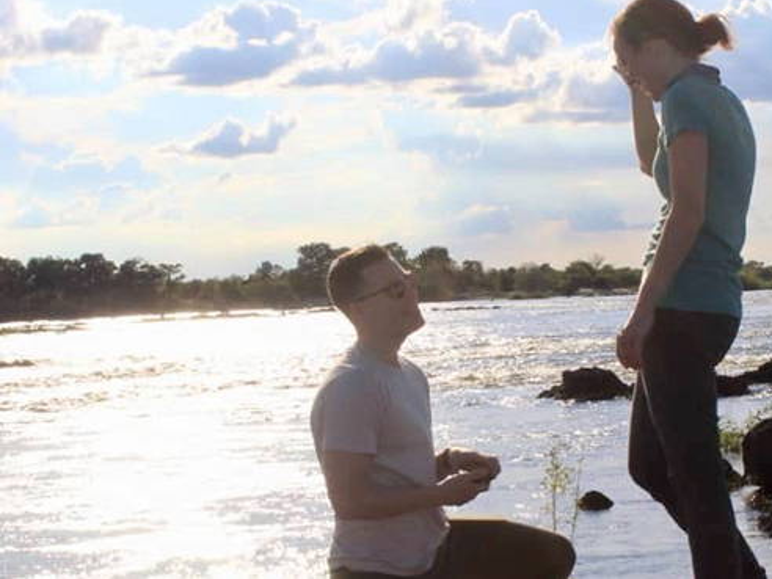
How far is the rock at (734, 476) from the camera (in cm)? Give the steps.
Endpoints: (723, 457), (733, 491)
Physical span ≈ 29.2 cm
Apparent span = sqrt((733 - 723)^2 + (491 - 457)^2) = 35 px
Focal length ≈ 1760 px
Depth = focal length * physical span / apparent span = 1760 * 29.2 / 35 = 1468.3 cm
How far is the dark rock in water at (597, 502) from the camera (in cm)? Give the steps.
Endpoints: (577, 501), (613, 503)
Physical span ≈ 29.7 cm
Apparent span = sqrt((613 - 577)^2 + (503 - 501)^2) = 36 px
Depth = focal length * physical span / apparent span = 1760 * 29.7 / 36 = 1452.0 cm
